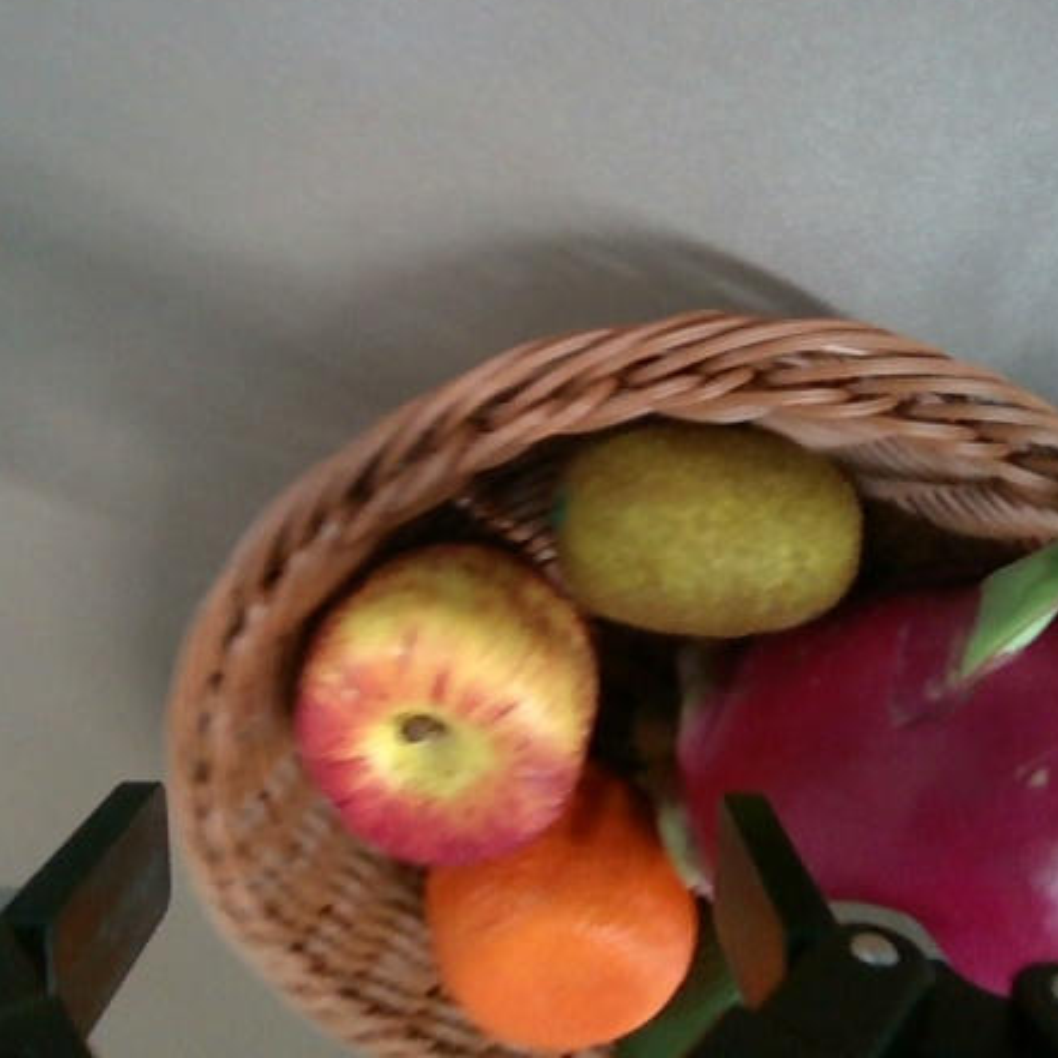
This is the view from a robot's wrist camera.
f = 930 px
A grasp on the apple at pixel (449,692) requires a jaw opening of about 66 millimetres.
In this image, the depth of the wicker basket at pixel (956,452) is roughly 185 millimetres.
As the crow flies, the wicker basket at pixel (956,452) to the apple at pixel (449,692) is 114 millimetres.
